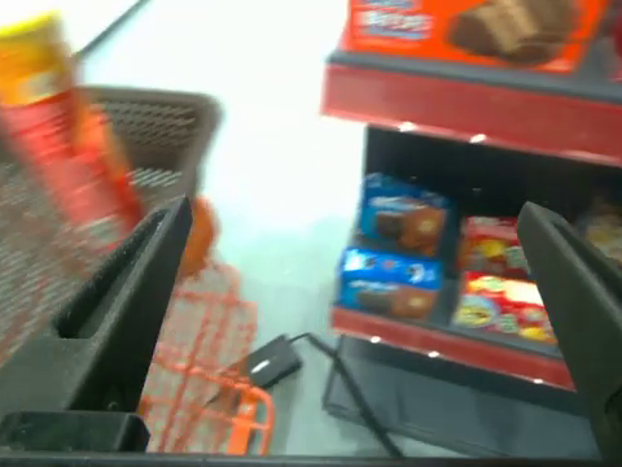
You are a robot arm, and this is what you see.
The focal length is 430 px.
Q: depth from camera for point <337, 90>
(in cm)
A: About 35.3 centimeters.
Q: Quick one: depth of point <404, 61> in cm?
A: About 33.6 centimeters.
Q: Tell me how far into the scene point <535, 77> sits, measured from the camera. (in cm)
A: About 31.7 centimeters.
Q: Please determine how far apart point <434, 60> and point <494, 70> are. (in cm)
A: About 4.6 centimeters.
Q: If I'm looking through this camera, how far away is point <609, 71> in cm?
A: About 31.3 centimeters.
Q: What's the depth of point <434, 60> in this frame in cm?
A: About 33.5 centimeters.
